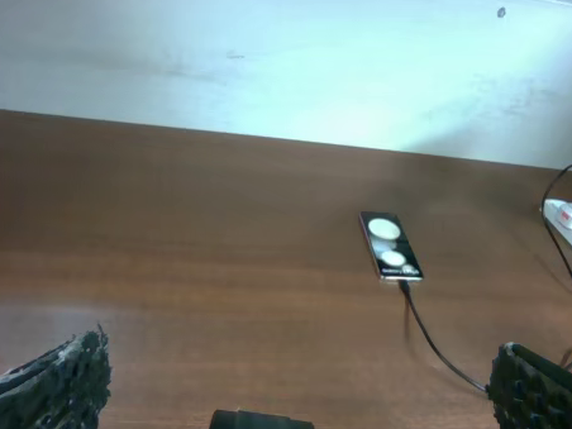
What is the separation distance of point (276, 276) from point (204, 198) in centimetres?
21.4

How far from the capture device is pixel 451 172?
931 millimetres

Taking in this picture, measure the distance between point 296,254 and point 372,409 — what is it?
25.4 centimetres

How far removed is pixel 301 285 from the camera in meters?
0.578

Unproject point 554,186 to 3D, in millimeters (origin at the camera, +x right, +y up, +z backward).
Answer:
(648, 67, -950)

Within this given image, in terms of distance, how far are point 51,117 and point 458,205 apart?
0.853 meters

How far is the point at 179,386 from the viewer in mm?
435

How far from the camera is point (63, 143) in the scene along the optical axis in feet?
2.599

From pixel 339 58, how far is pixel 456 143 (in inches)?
14.26

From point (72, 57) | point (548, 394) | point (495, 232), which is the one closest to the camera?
point (548, 394)

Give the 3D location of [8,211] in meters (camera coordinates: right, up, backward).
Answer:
(-0.405, 0.004, -0.618)

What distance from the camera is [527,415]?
8.2 centimetres

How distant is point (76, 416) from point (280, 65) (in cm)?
83.6

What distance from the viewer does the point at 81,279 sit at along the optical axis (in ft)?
1.755

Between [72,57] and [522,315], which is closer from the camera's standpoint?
[522,315]

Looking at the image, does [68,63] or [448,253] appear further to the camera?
[68,63]

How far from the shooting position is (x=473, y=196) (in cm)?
85.2

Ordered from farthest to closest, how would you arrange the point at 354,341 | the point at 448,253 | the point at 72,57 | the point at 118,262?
the point at 72,57 → the point at 448,253 → the point at 118,262 → the point at 354,341

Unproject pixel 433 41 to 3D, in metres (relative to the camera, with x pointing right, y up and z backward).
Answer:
(0.304, 0.358, -0.830)

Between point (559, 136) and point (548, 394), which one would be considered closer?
point (548, 394)

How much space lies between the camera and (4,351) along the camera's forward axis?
17.43 inches

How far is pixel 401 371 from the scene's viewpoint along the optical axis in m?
0.484

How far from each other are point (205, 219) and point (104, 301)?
0.682 feet
